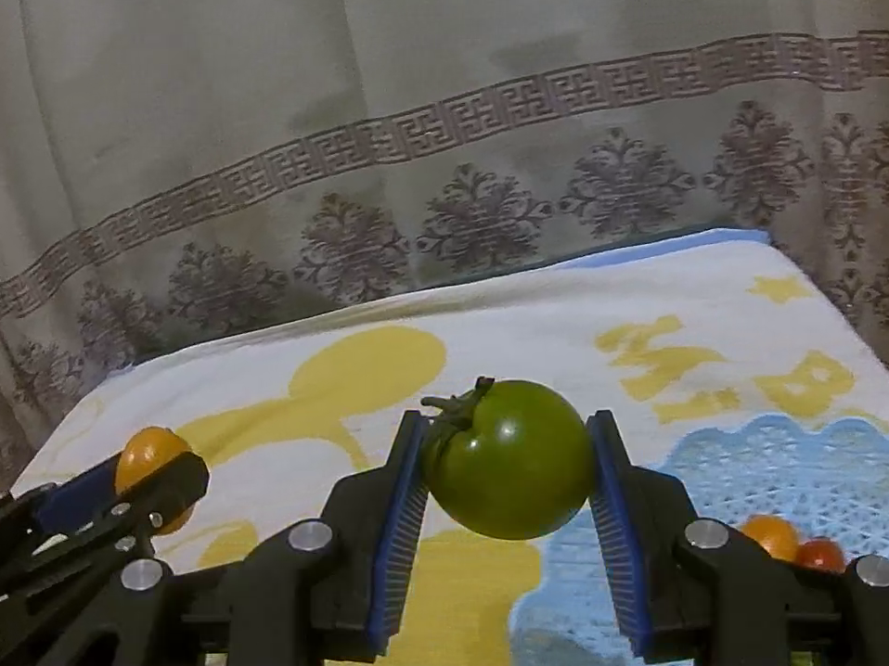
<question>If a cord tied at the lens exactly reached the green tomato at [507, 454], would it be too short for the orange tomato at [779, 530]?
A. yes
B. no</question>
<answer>A</answer>
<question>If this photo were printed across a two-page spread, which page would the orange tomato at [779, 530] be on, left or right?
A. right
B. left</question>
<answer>A</answer>
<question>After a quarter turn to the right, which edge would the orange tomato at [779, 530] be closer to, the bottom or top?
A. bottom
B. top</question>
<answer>A</answer>
